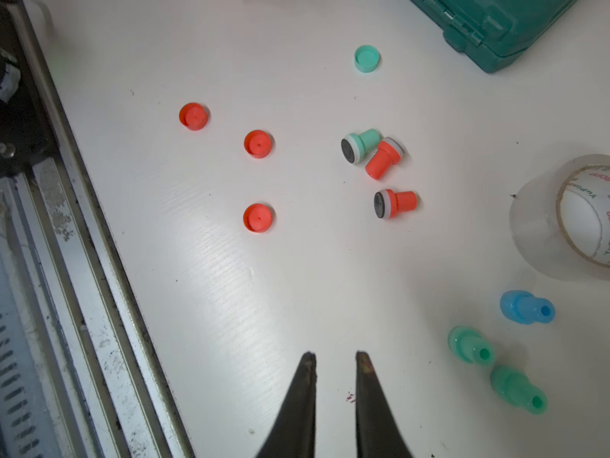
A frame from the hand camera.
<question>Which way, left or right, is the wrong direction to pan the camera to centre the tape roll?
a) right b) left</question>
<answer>b)</answer>
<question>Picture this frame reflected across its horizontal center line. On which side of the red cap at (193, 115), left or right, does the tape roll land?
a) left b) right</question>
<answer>b)</answer>
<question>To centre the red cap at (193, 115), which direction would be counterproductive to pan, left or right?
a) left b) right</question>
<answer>b)</answer>
